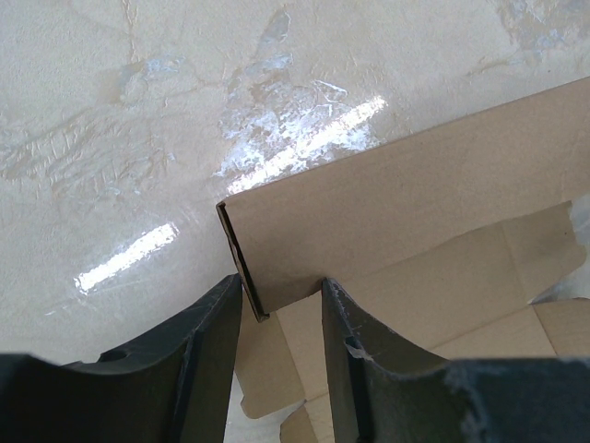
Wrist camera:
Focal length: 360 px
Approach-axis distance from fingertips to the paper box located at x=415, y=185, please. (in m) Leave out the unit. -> 0.028
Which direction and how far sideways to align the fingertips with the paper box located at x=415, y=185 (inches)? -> right by 2.2
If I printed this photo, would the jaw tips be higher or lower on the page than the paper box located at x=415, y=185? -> lower
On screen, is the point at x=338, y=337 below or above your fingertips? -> below
